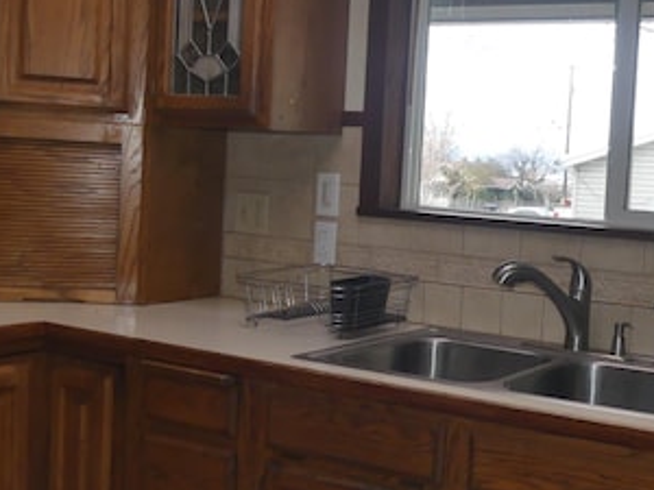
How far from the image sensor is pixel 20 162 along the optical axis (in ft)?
9.78

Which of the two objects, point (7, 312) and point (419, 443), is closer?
point (419, 443)

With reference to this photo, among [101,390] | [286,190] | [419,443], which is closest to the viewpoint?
[419,443]

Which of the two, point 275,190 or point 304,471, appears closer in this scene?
point 304,471

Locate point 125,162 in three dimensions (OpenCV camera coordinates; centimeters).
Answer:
(-55, -23, 302)

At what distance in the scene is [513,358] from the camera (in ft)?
8.39

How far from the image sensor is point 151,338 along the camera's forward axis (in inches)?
99.3

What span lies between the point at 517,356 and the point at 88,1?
4.85 ft

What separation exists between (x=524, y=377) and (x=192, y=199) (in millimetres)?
1320

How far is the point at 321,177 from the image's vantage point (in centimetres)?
309

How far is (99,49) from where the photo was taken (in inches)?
116

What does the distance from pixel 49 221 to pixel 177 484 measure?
2.97ft

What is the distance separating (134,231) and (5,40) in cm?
60

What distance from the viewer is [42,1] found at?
2.92m

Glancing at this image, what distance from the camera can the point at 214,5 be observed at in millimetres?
2873

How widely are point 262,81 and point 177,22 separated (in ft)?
1.09

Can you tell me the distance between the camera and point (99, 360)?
8.58ft

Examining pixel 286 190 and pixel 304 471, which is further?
pixel 286 190

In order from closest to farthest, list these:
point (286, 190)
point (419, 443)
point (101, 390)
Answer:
point (419, 443) → point (101, 390) → point (286, 190)

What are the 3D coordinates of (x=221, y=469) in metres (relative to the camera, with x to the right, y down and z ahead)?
(-0.23, 0.49, 2.40)

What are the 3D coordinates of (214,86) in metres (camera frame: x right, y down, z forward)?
(-0.29, -0.42, 2.87)

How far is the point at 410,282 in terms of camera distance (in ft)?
9.25

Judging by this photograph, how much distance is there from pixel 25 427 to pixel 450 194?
4.09 feet
